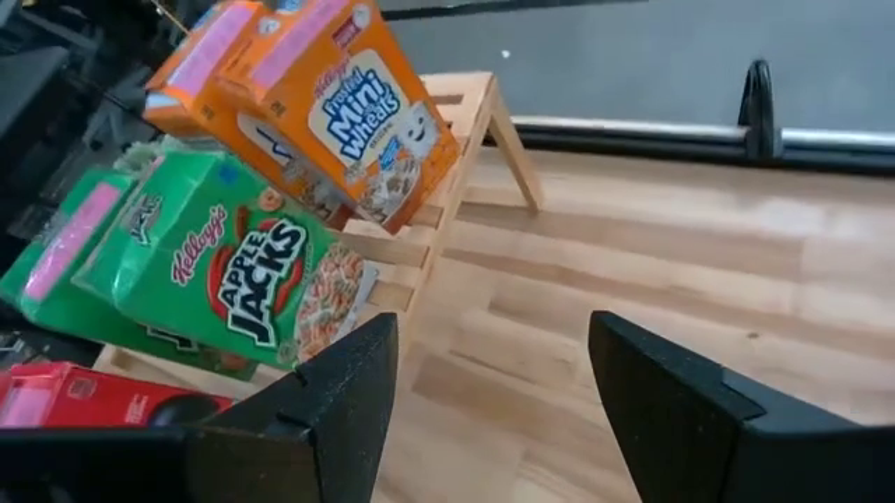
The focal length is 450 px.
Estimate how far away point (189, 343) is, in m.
0.239
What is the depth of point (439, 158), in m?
0.283
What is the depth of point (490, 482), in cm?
36.2
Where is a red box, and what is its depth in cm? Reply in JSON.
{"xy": [58, 393], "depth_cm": 15.4}
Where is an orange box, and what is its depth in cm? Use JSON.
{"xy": [322, 74], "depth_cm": 20.3}
